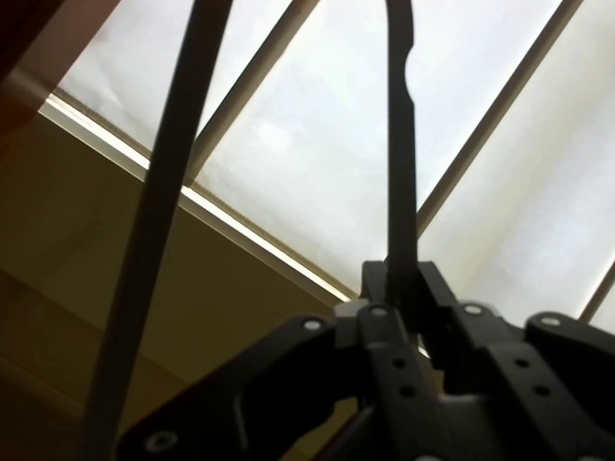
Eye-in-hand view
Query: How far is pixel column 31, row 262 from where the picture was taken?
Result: Depth: 0.445 meters.
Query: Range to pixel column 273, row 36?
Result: That's 0.465 meters.
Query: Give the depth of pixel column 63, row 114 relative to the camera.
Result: Around 0.444 meters.
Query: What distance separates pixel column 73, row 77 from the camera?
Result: Somewhere near 0.442 meters.
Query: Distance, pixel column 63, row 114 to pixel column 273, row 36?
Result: My estimate is 0.212 meters.
